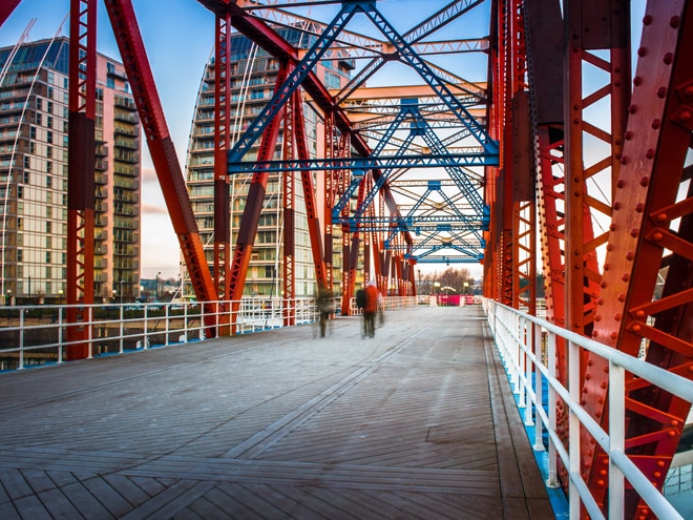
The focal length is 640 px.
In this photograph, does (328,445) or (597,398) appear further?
(328,445)

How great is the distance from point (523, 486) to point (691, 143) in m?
2.62

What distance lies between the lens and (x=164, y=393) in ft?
28.2

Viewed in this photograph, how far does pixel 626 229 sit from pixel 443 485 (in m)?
2.42

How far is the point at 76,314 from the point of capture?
42.2ft

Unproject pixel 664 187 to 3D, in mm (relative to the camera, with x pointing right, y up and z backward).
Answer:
(1322, 302, -2678)

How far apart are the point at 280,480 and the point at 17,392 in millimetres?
5678

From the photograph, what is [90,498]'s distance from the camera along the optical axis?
4.26 m

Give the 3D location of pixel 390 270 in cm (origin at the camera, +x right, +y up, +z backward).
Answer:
(444, -107, -6546)

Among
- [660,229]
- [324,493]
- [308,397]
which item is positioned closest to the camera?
[660,229]

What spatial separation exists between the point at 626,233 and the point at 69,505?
368cm

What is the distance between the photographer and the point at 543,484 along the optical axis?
4523mm

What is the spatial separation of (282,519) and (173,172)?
13.1 m

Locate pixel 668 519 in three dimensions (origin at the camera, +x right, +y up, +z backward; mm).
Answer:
(793, -639, -1585)

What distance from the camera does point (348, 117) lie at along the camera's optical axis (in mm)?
37282

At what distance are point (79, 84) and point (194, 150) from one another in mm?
68003

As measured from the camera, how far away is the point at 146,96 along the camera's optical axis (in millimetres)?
14985

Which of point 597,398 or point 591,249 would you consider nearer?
point 597,398

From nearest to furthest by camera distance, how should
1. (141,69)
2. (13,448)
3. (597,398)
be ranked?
(597,398)
(13,448)
(141,69)

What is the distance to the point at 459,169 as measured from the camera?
3875cm

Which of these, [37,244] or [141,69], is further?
[37,244]

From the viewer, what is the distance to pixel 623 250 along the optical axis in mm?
3001

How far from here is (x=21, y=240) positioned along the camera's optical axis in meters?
69.5
